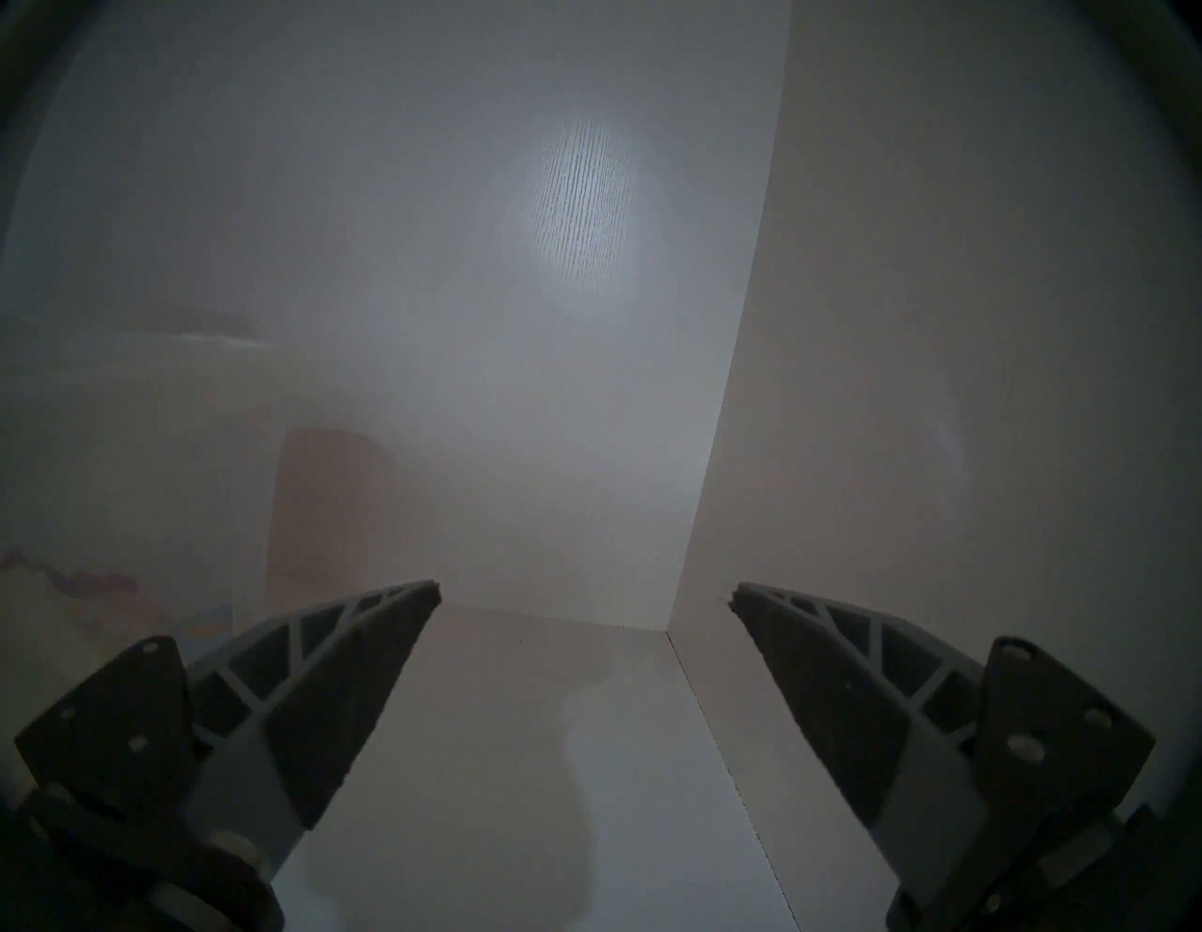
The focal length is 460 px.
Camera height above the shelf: 23.8 cm
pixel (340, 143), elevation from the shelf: 44.7 cm
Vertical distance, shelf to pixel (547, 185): 43.9 cm
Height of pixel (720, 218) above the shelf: 44.9 cm
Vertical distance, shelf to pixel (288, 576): 0.0 cm
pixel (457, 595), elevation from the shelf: 1.6 cm
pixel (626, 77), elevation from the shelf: 56.4 cm
